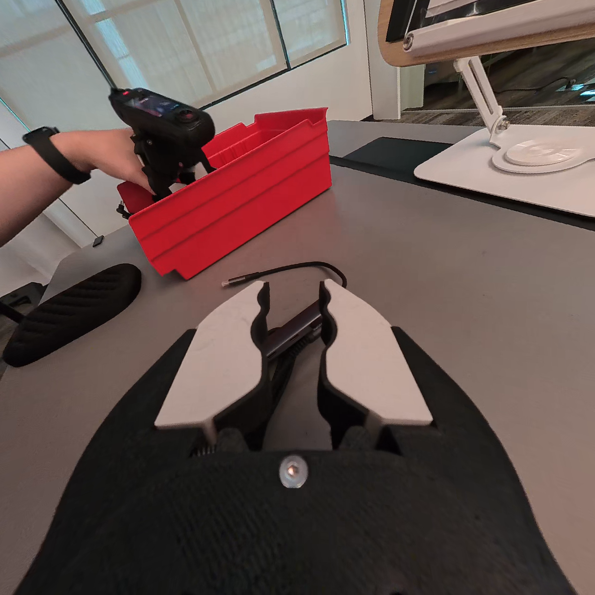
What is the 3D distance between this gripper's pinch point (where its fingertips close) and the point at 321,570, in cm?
11.7

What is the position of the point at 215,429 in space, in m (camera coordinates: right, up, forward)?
(-0.021, -0.034, 0.063)

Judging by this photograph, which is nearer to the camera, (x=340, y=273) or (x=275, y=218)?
(x=340, y=273)

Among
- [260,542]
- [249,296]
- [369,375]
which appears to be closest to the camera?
[260,542]

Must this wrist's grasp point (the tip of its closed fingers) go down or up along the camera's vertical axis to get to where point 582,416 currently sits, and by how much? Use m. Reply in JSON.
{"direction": "down", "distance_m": 0.069}

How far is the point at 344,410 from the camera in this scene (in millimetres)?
69

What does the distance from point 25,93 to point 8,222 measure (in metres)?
2.593

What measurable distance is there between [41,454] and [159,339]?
0.419 ft

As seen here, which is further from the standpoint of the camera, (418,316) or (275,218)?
(275,218)

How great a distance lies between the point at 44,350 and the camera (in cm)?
31.5

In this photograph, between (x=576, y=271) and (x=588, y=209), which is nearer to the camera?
(x=576, y=271)

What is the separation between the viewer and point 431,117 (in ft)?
8.373

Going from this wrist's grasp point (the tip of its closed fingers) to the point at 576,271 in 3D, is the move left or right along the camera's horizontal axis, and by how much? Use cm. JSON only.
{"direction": "right", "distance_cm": 20.6}

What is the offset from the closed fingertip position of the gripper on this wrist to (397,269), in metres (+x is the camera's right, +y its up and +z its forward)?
(0.096, 0.020, 0.093)

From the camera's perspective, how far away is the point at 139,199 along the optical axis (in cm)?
41.8

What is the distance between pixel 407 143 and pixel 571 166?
0.236 m

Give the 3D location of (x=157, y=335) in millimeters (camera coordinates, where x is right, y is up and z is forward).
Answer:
(-156, -43, 278)

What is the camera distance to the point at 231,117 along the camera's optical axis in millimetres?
2425

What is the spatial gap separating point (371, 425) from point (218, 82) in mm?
3100

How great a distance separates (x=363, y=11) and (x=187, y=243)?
3.617 metres

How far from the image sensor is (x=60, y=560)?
0.042m

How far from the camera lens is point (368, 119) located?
10.154ft

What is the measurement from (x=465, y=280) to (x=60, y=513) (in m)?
0.250

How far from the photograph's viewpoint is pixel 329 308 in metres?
0.105

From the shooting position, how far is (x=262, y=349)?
0.195 meters

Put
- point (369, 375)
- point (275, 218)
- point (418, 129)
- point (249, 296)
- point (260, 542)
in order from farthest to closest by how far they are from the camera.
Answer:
point (418, 129) > point (275, 218) > point (249, 296) > point (369, 375) > point (260, 542)

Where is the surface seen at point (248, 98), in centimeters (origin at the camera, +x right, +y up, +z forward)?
(-47.2, 192.8, 241.3)
